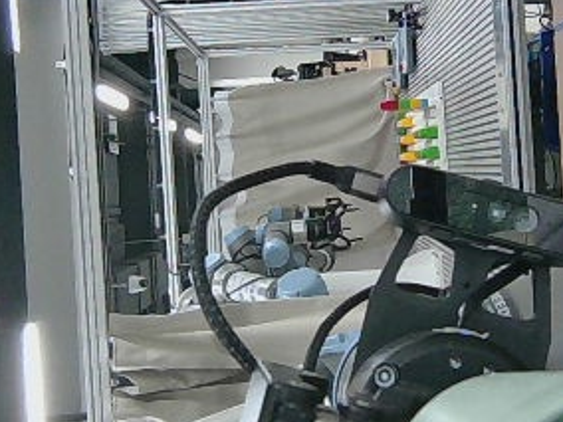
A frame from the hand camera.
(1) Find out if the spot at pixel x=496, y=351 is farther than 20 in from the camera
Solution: no
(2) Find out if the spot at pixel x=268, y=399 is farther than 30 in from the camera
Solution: no
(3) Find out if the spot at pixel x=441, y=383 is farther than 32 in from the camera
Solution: no
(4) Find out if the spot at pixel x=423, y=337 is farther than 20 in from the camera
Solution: no
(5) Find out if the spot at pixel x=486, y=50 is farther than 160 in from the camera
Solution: no
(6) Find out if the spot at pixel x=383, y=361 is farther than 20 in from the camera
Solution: no
